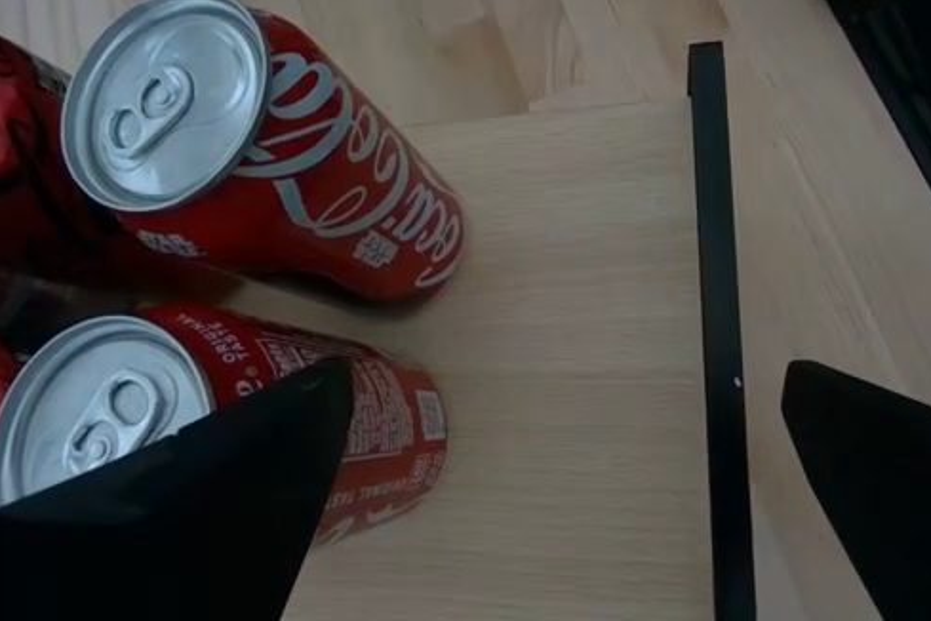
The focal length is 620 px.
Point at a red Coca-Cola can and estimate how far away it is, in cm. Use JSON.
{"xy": [237, 151], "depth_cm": 12.7}
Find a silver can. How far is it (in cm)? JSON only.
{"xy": [109, 389], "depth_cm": 12.0}
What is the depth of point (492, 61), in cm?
42.6
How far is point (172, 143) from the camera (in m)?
0.132
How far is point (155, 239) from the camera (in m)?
0.136
